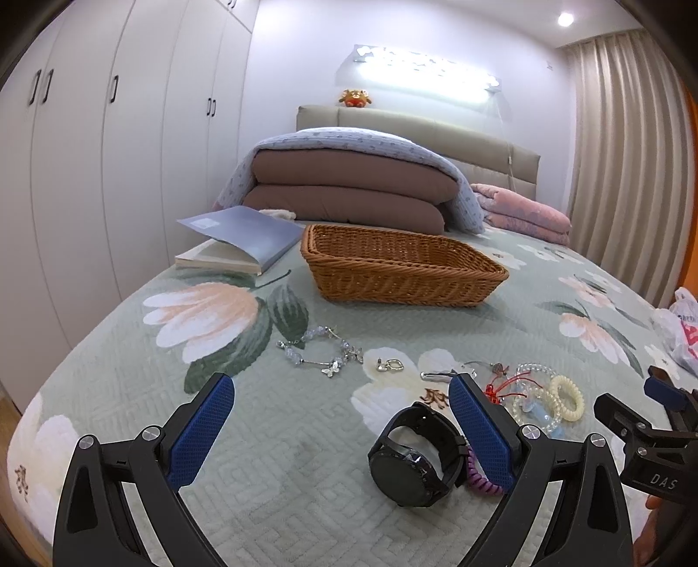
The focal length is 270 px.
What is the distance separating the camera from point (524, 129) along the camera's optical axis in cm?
152.1

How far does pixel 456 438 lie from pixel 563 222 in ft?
5.485

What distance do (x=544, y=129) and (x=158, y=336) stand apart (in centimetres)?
272.5

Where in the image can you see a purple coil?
[478, 478]

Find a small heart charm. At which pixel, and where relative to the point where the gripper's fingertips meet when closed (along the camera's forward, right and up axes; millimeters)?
[391,365], offset (113, 45, -28)

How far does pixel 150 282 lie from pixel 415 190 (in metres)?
0.722

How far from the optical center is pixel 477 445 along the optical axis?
0.261 ft

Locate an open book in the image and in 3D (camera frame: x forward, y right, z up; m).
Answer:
[236, 244], at (0.388, -0.166, 0.083)

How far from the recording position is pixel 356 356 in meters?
0.250

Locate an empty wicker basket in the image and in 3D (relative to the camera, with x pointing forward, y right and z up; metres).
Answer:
(402,266), at (0.292, 0.064, 0.035)

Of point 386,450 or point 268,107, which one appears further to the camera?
point 268,107

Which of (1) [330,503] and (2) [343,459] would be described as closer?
(1) [330,503]

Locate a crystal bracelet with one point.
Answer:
(319, 351)

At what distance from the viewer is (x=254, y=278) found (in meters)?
0.381

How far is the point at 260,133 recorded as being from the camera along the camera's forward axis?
174.2cm

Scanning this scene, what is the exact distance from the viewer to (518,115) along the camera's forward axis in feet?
4.845

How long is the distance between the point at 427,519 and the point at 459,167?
78.66 inches

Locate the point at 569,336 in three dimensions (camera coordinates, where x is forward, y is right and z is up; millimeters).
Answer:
(309, 355, -60)

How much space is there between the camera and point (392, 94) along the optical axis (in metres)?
1.559

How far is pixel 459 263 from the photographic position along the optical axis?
1.453 ft

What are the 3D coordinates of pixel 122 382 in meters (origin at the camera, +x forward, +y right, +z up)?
(0.174, -0.201, -0.076)

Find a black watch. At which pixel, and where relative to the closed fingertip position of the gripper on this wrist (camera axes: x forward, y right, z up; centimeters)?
[415,454], offset (-0.5, 3.9, -5.0)

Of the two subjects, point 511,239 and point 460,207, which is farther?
point 511,239
